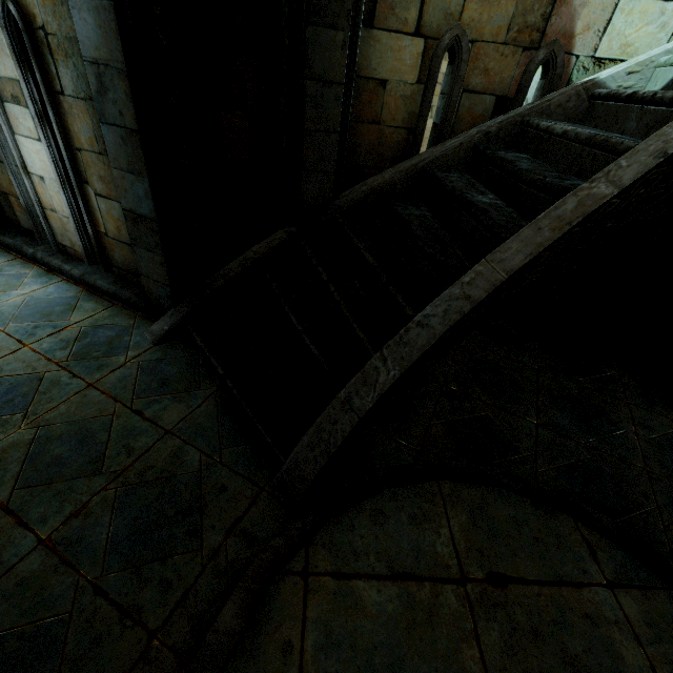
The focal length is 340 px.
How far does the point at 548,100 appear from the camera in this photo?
3129 mm

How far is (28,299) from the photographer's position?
3873 millimetres

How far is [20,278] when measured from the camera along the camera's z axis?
13.7 ft

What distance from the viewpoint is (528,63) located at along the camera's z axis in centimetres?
331

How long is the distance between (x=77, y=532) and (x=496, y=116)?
16.9 ft

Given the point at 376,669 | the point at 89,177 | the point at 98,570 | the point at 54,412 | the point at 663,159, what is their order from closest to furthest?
the point at 663,159
the point at 376,669
the point at 98,570
the point at 54,412
the point at 89,177

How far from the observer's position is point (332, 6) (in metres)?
2.66

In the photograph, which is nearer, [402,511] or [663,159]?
[663,159]

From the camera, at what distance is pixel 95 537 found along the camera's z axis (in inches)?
82.9

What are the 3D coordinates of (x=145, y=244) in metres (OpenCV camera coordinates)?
(-1.90, -0.92, 3.35)

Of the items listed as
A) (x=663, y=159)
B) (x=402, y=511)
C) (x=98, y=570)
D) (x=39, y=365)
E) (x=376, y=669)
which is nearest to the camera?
(x=663, y=159)

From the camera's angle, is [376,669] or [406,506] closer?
[376,669]

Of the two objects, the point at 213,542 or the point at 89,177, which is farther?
the point at 89,177

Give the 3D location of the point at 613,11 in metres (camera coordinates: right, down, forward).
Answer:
(2.48, -2.91, 3.01)

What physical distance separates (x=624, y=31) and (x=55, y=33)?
4.96 m

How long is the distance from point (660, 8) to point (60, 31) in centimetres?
509

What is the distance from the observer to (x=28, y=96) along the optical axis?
10.6 feet

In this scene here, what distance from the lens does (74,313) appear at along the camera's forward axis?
3.77m

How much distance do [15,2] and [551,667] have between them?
6.08 m

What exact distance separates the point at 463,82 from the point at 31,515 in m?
5.15

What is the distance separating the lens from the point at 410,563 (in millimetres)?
2209

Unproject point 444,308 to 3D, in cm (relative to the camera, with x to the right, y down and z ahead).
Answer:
(65, -17, 204)

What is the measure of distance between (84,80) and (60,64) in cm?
29
